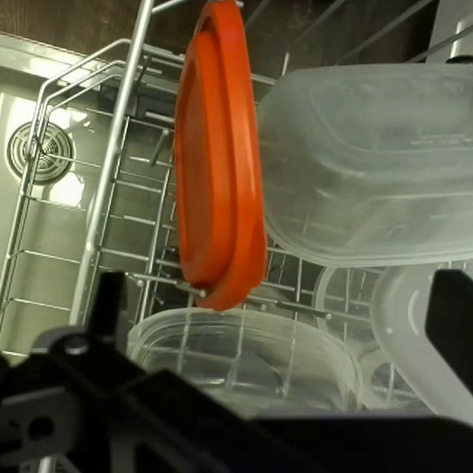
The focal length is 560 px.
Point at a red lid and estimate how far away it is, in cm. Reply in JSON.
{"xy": [219, 162], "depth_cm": 25.3}
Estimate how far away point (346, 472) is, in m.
0.09
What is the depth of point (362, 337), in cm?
35.6
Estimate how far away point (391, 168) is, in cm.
30.5
